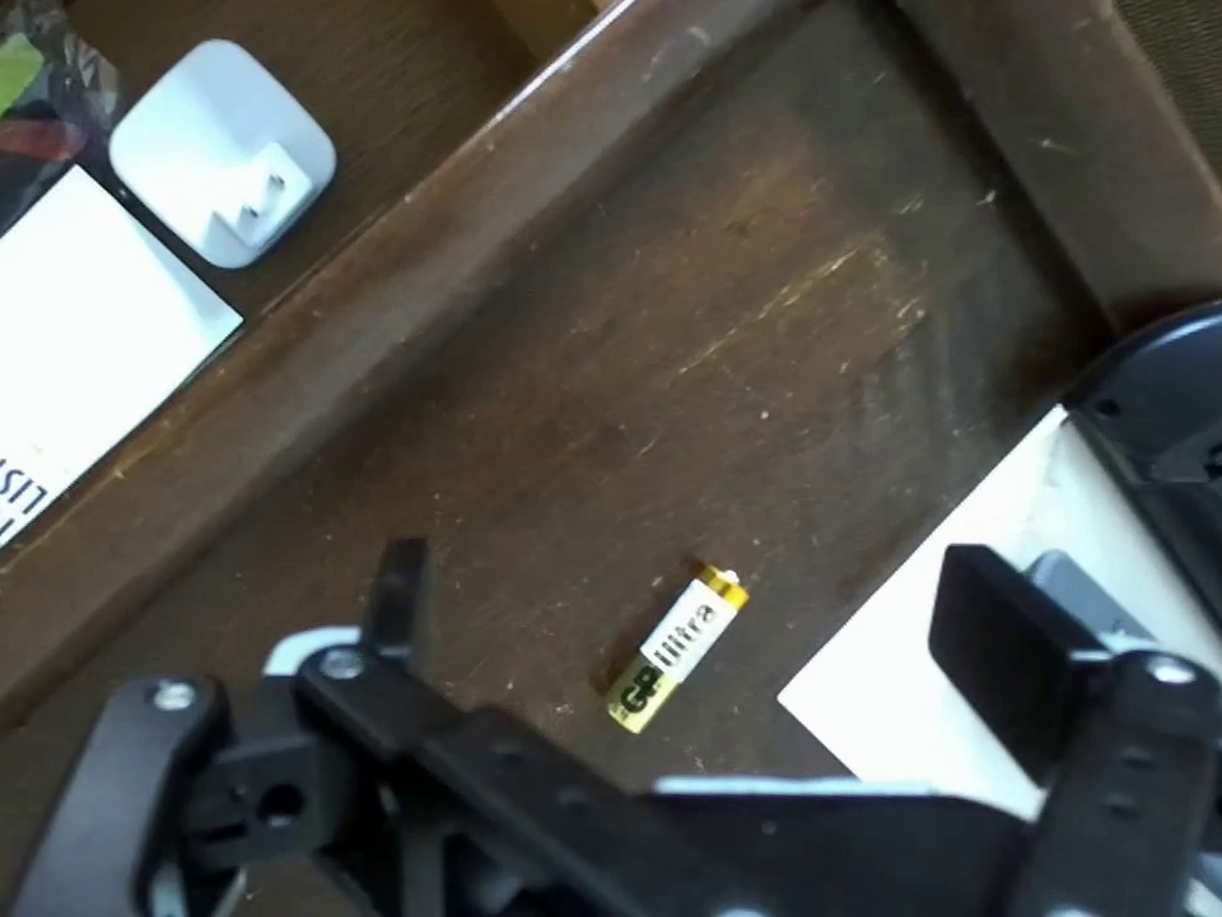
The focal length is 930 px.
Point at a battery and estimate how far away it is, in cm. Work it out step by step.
Pixel: (703, 613)
Endpoints: (616, 721), (733, 573)
Size in the image = √((733 - 616)² + (721 - 573)²) = 189 px
Actual size ≈ 5.3 cm
Depth = focal length · actual size / size in the image = 930 · 5.3 / 189 = 26.1 cm
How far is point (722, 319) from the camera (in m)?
0.254
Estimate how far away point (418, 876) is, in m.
0.098
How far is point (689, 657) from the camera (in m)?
0.261
